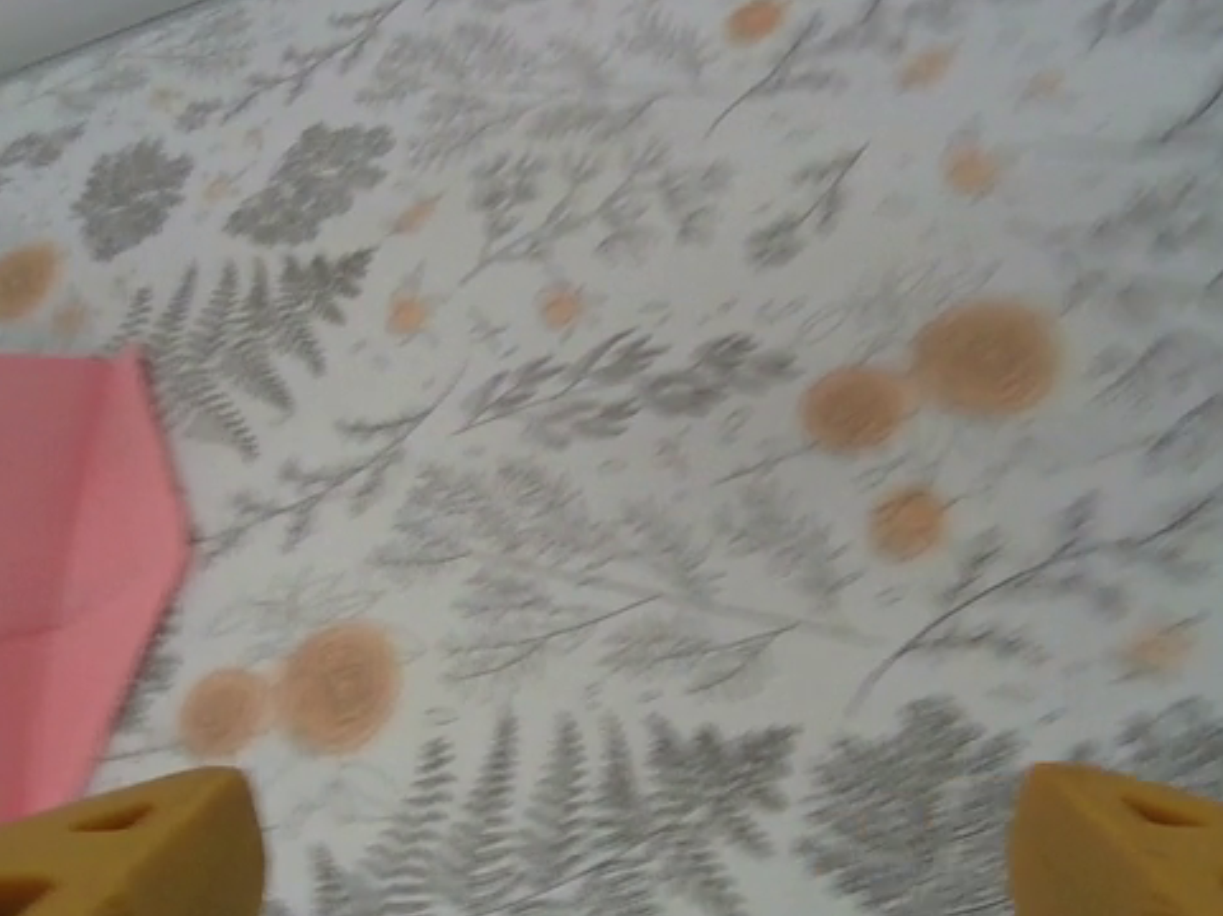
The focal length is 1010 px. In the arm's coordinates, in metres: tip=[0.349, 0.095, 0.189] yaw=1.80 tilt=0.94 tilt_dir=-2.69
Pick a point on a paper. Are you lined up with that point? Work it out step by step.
Paper: at (8, 594)
Spot straight below the gripper: (843, 888)
Offset right in the image ≈ -0.265 m
Offset up in the image ≈ 0.093 m
Image right, in the arm's axes = (cos(yaw), sin(yaw)) = (cos(1.80), sin(1.80)) = (-0.227, 0.974)
Image up, in the arm's axes = (-sin(yaw), cos(yaw)) = (-0.974, -0.227)
Move = offset right × image right + offset up × image up = -0.265 × (-0.227, 0.974) + 0.093 × (-0.974, -0.227) = (-0.030, -0.279) m
Target = tip + move = (0.349, 0.095) + (-0.030, -0.279) = (0.319, -0.184) m
Length of the move = √((-0.030)² + (-0.279)²) = 0.281 m
Lined up (within 0.02 m)? 0.281 ≥ 0.02, so no
